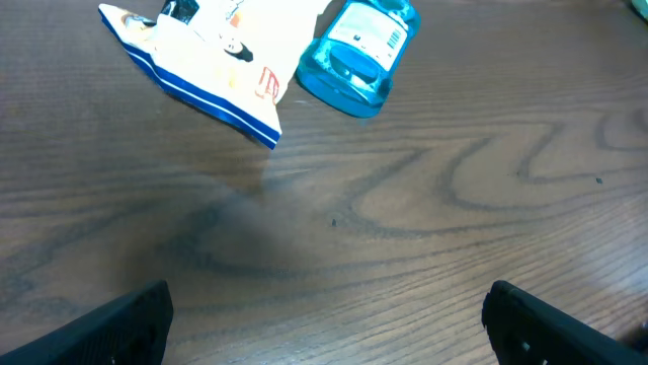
which closer to hand, the snack bag seen at (x=219, y=50) or the blue mouthwash bottle seen at (x=349, y=60) = The snack bag
